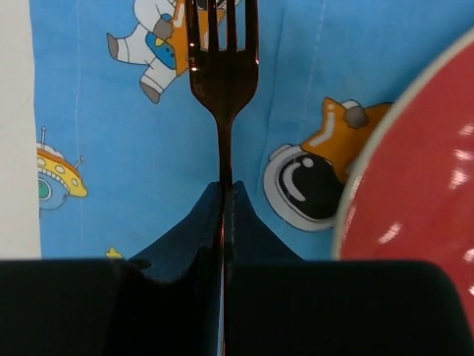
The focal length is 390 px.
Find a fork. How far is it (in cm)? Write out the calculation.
Position in the image: (223, 74)
Edges: (189, 61), (258, 57)
Apparent span = √((258 - 189)² + (61 - 57)²) = 69 px
Real span ≈ 2.5 cm
Distance = focal length · real span / apparent span = 390 · 2.5 / 69 = 14.1 cm
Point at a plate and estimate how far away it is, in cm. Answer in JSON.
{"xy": [449, 187], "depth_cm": 12.6}
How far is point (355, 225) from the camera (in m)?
0.14
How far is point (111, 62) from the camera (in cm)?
17.8
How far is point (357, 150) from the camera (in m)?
0.14
